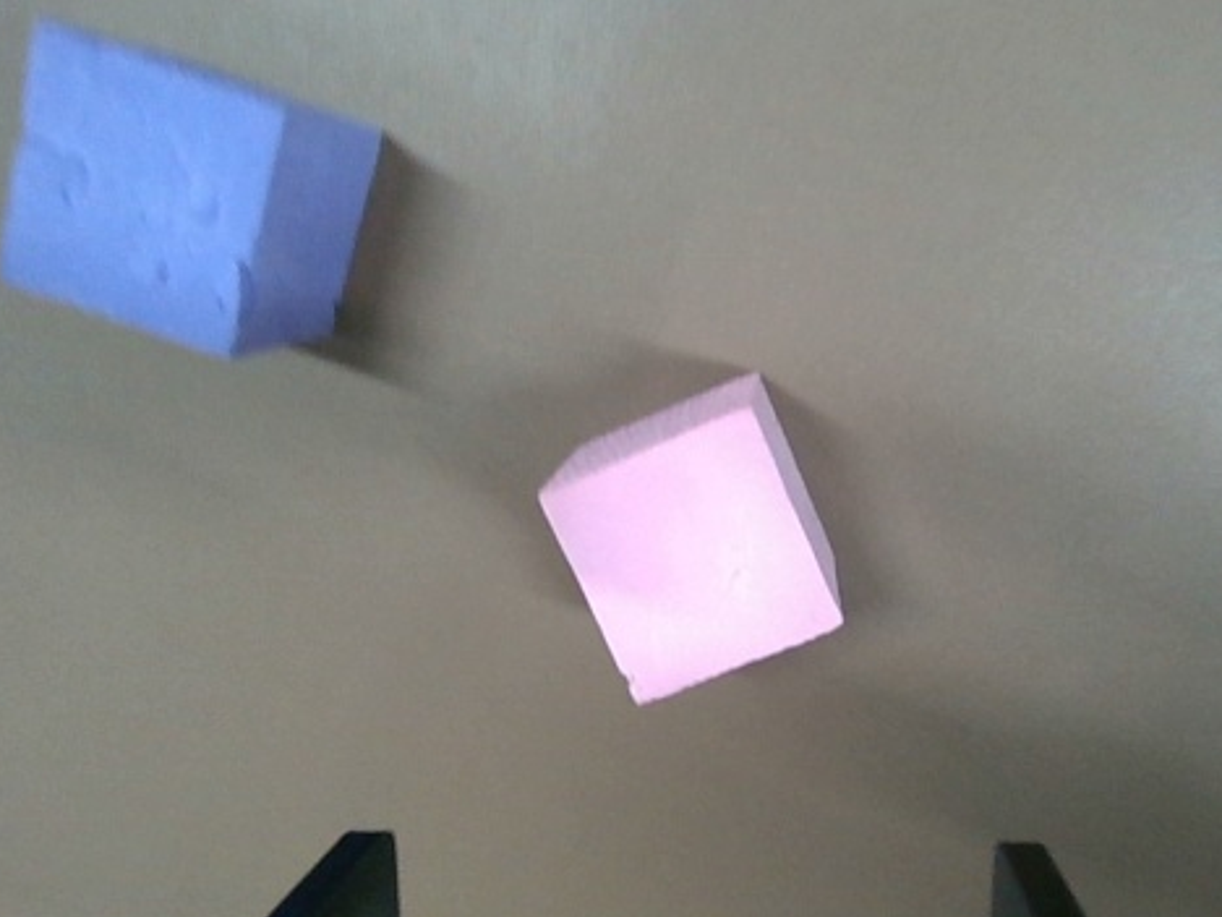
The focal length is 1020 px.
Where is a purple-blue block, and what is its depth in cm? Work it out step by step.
Location: (186, 199)
Endpoints: (139, 327), (214, 74)
Size in pixels = √((214 - 139)² + (327 - 74)²) = 264 px
Physical size ≈ 6.2 cm
Depth = focal length · physical size / size in pixels = 1020 · 6.2 / 264 = 24.0 cm
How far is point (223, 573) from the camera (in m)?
0.33
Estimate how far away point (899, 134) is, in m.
0.28
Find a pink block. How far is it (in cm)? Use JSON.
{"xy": [685, 523], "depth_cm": 25.7}
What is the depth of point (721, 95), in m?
0.28
